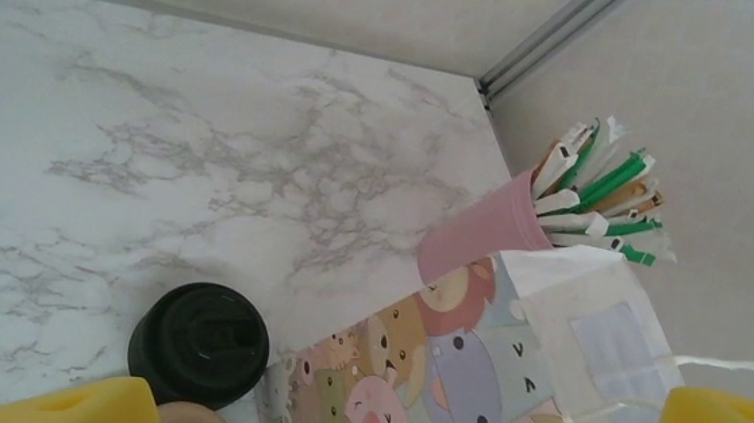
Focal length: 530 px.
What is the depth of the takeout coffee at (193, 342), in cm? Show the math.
True span: about 8.5 cm
Endpoints: (155, 304), (244, 394)
Span in the image = sqrt((244 - 155)^2 + (394 - 304)^2) = 127 px
Depth = focal length * true span / span in the image = 530 * 8.5 / 127 = 35.5 cm
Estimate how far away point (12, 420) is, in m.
0.07
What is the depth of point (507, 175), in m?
0.75
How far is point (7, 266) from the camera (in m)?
0.34
